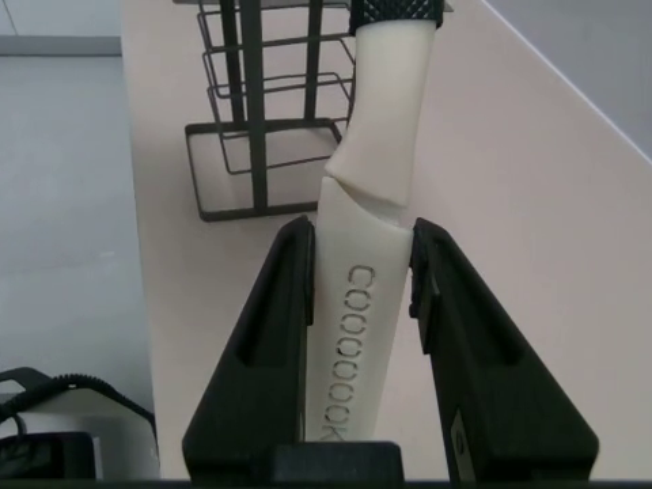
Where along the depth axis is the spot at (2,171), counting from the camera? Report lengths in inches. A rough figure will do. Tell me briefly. The estimated depth of the spot at (2,171) from the camera is 48 inches.
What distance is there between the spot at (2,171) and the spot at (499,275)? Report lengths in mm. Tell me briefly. The distance from the spot at (2,171) to the spot at (499,275) is 1372 millimetres.
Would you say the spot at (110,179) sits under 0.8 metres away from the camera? no
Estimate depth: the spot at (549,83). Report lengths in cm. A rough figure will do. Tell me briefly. The camera is separated from the spot at (549,83) by 53 centimetres.
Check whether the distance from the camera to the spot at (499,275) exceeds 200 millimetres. yes
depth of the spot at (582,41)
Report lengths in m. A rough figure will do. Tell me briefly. From where the picture was taken, the spot at (582,41) is about 0.60 metres away.
